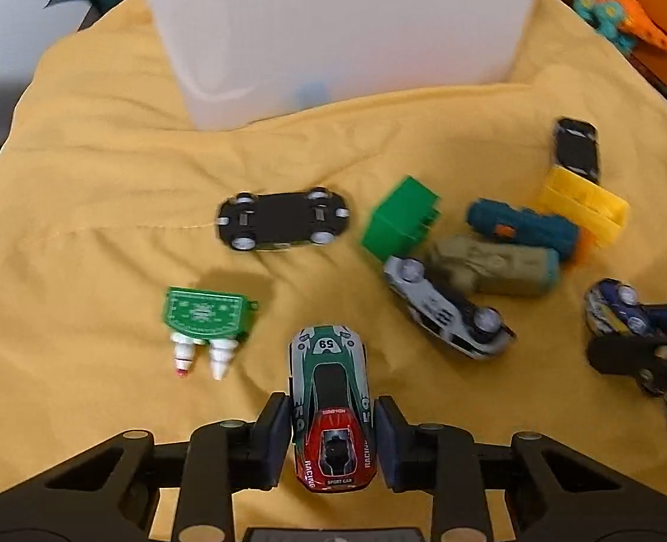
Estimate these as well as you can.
Is the yellow cloth at x=93, y=180 nearer to the point the photo was taken from than pixel x=432, y=453? True or false? -> False
Checking: how far is the green-and-red race car at x=329, y=407 from my camera right now? Round it. -> 13 centimeters
What's the z-distance of pixel x=550, y=339 from the camera? Round it. -> 18 centimeters
what is distance of pixel x=468, y=62 to the camera
Round it. -> 26 centimeters
Which is nearer to us in this shot, pixel x=166, y=428 or pixel x=427, y=431? -> Pixel x=427, y=431
Determine the distance from the green-and-red race car at x=329, y=407 to the yellow cloth at x=93, y=180. Round it. -> 21 centimeters
Is pixel x=279, y=21 more distant from the camera than 10 centimeters? True or false? -> True
